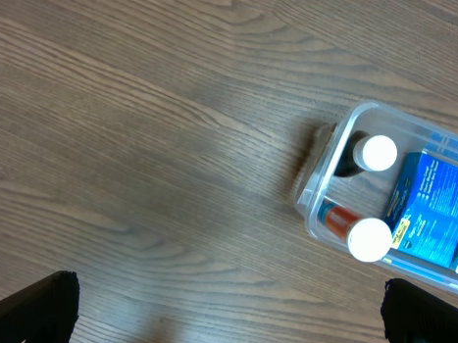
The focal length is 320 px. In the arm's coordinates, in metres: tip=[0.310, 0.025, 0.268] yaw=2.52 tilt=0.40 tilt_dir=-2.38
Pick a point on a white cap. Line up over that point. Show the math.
White cap: at (369, 240)
Going straight down, the gripper lands at: (209, 191)
Gap right in the image ≈ 0.118 m
Gap up in the image ≈ -0.022 m
Image right, in the arm's axes = (cos(yaw), sin(yaw)) = (cos(2.52), sin(2.52)) = (-0.813, 0.582)
Image up, in the arm's axes = (-sin(yaw), cos(yaw)) = (-0.582, -0.813)
Move = gap right × image right + gap up × image up = 0.118 × (-0.813, 0.582) + (-0.022) × (-0.582, -0.813) = (-0.083, 0.087) m
New position = tip + move = (0.310, 0.025) + (-0.083, 0.087) = (0.227, 0.112) m
Distance to move = √((-0.083)² + 0.087²) = 0.120 m
Lined up to begin with (within 0.02 m)? 0.120 ≥ 0.02, so no
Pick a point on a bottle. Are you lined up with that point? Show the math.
Bottle: at (369, 155)
Going straight down, the gripper lands at: (209, 191)
Gap right in the image ≈ 0.128 m
Gap up in the image ≈ 0.043 m
Image right, in the arm's axes = (cos(yaw), sin(yaw)) = (cos(2.52), sin(2.52)) = (-0.813, 0.582)
Image up, in the arm's axes = (-sin(yaw), cos(yaw)) = (-0.582, -0.813)
Move = gap right × image right + gap up × image up = 0.128 × (-0.813, 0.582) + 0.043 × (-0.582, -0.813) = (-0.129, 0.040) m
New position = tip + move = (0.310, 0.025) + (-0.129, 0.040) = (0.181, 0.065) m
Distance to move = √((-0.129)² + 0.040²) = 0.135 m
Lined up (within 0.02 m)? 0.135 ≥ 0.02, so no
